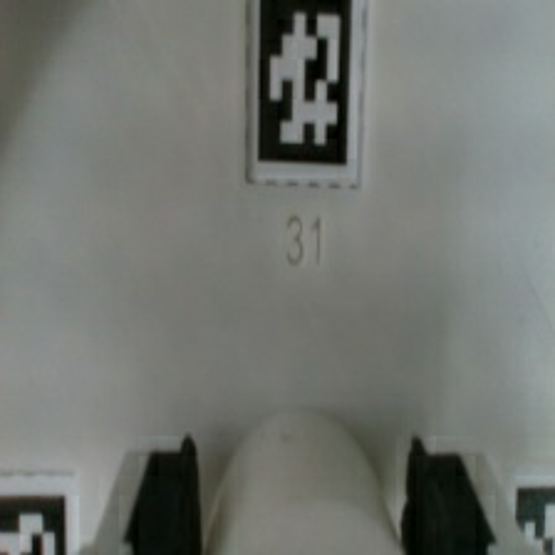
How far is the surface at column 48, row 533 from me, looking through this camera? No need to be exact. around 13 cm
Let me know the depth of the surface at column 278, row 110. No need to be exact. around 11 cm
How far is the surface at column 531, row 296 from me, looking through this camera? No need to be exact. around 12 cm
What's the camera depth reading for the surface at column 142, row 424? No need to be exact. around 13 cm
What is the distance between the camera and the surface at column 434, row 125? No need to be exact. around 11 cm
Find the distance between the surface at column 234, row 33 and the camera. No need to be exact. around 11 cm
